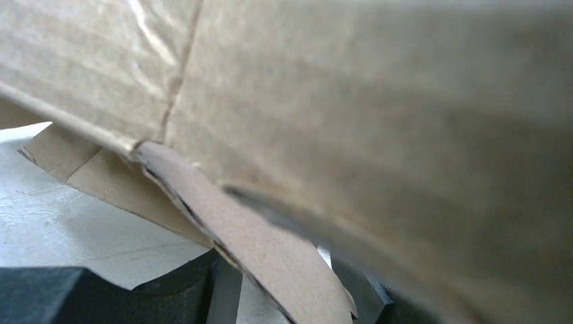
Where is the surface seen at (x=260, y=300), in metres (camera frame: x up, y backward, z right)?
(-0.088, -0.191, -0.021)

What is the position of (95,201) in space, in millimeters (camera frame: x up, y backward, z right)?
(-27, -220, -149)

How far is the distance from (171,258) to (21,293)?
0.604ft

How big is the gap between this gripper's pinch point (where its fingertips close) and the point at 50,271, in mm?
118

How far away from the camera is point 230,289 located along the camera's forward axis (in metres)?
0.109

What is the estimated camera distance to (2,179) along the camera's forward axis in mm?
222

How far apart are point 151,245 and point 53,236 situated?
6.5 cm

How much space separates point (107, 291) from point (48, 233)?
0.213 metres

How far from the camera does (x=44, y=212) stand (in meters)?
0.209

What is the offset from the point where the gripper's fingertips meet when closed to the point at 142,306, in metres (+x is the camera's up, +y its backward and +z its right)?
(0.003, 0.101, -0.023)

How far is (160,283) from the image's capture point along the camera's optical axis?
64mm

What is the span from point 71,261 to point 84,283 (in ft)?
0.644

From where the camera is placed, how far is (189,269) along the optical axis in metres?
0.083

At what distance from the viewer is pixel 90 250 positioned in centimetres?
19.6

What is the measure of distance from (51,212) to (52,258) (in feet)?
0.125

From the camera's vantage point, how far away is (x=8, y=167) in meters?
0.229

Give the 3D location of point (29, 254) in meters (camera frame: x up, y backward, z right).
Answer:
(-0.058, -0.188, -0.170)

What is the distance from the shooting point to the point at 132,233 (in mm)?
208

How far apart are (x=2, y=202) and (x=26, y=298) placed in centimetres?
25.3

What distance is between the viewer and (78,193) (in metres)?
0.222
